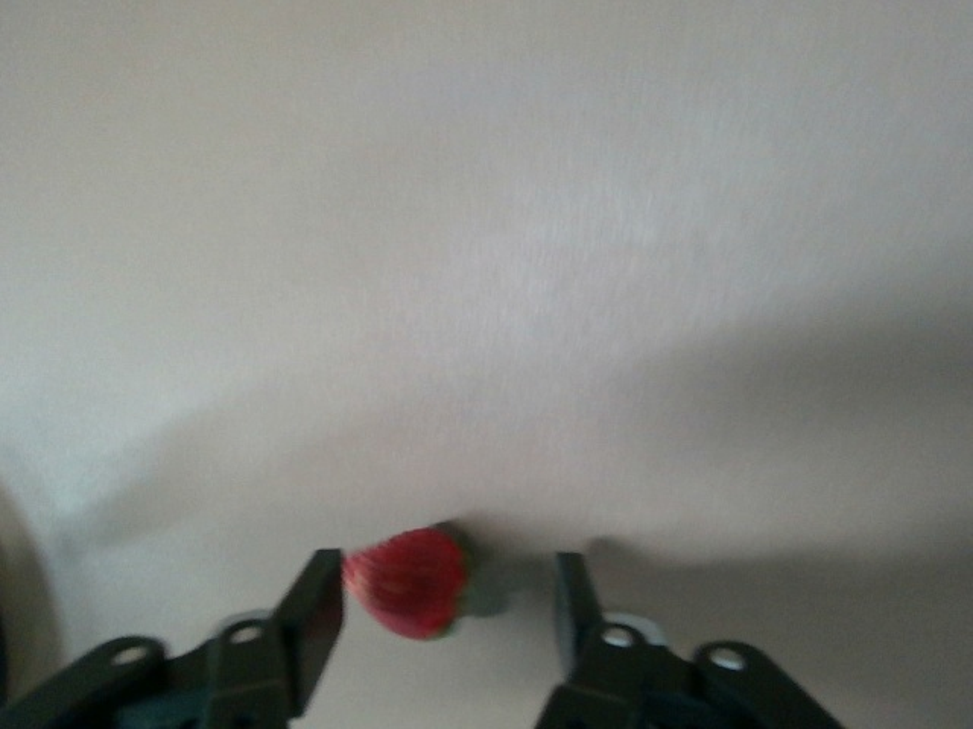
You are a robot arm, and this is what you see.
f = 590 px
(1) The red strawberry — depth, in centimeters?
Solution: 15.8
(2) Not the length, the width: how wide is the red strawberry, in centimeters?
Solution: 3.1
